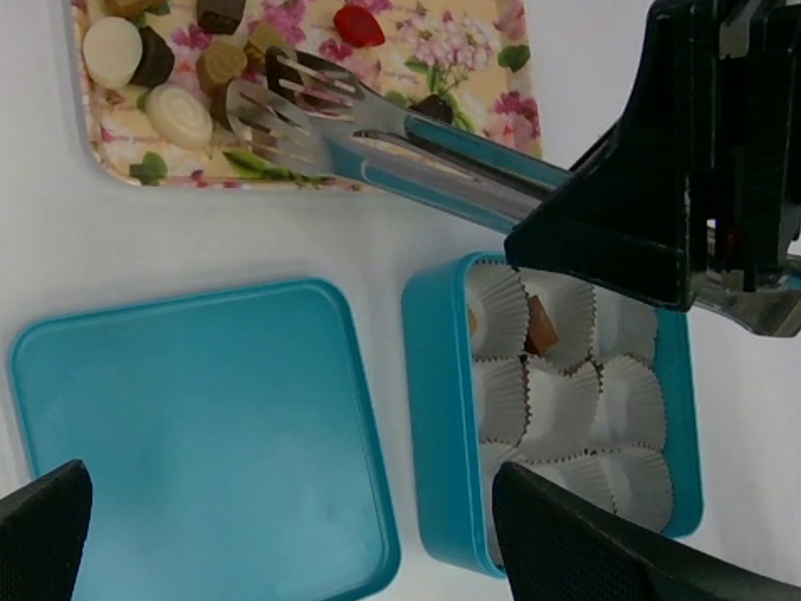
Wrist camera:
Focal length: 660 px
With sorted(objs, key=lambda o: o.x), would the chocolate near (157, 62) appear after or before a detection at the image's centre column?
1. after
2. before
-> 2
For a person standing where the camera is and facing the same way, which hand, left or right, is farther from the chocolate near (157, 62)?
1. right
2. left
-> 1
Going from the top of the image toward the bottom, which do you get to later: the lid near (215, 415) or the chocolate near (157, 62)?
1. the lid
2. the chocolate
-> 1
